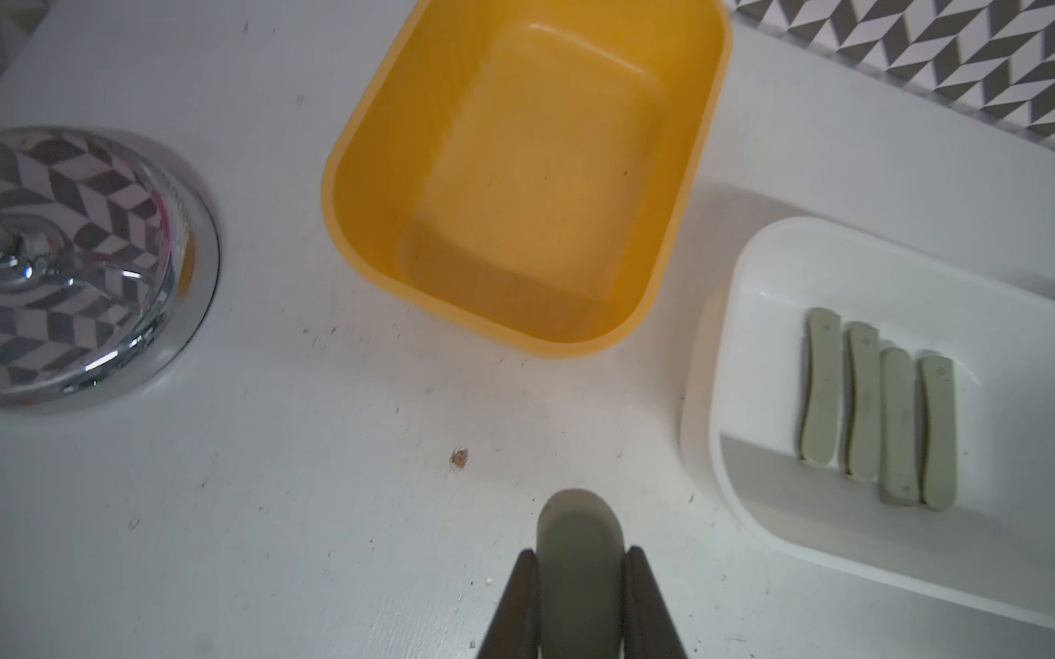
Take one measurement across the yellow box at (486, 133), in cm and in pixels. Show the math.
Real span ≈ 17.3 cm
Edge pixels: (363, 95), (687, 196)
Span in the image = √((687 − 363)² + (196 − 95)²) = 339 px
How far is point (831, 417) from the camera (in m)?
0.25
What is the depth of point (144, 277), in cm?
21.1
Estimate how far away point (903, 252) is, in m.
0.21
